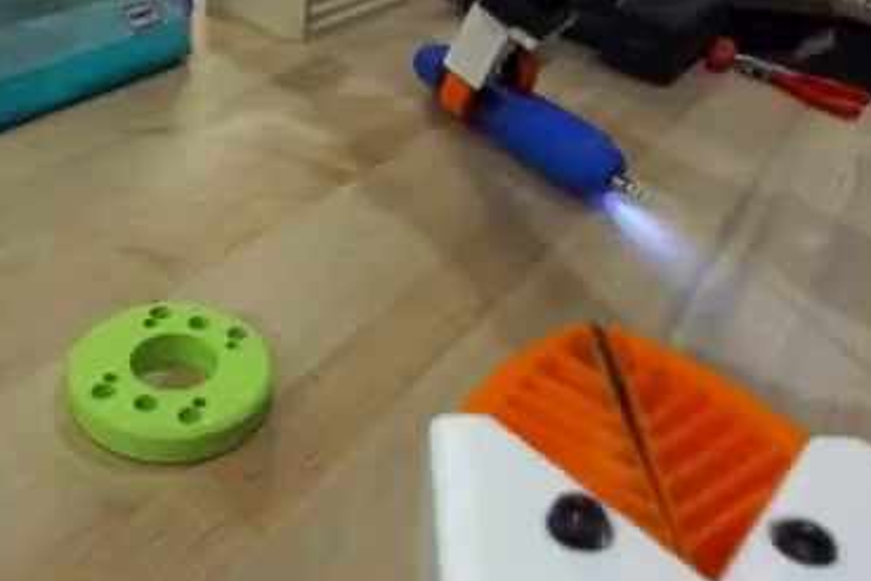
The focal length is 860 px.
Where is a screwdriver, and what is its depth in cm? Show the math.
Pixel: (822, 93)
Opposite edges: (708, 49), (865, 108)
Apparent span = √((865 − 708)² + (108 − 49)²) = 168 px
Real span ≈ 15.6 cm
Distance from the camera = focal length × real span / apparent span = 860 × 15.6 / 168 = 79.9 cm
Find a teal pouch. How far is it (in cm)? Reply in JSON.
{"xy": [34, 22], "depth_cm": 57.0}
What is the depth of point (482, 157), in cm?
63.6
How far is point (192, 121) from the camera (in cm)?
61.1
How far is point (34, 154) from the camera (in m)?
0.544
